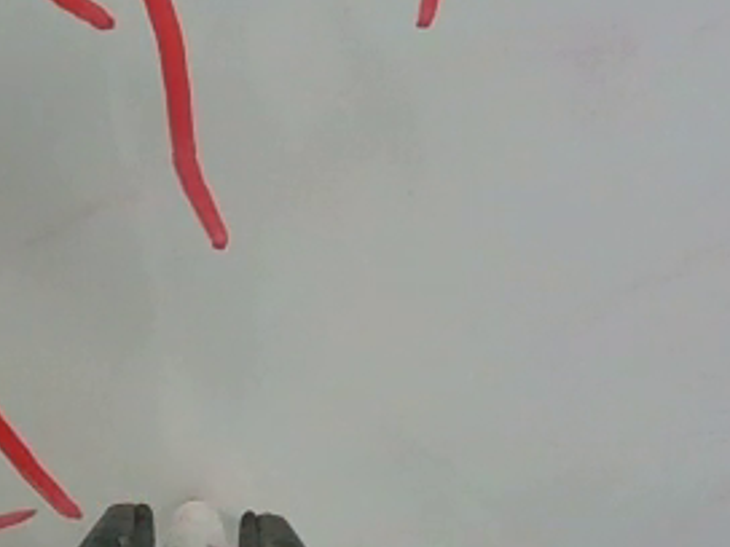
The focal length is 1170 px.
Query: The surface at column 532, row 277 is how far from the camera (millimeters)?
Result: Around 178 mm
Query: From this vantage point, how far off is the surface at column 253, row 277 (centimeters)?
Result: Around 16.9 cm
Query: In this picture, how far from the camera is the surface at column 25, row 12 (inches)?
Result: Around 5.9 in
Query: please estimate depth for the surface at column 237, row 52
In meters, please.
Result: Around 0.158 m
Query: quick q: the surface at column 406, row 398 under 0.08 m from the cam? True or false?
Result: False
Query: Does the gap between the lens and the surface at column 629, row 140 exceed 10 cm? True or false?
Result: True
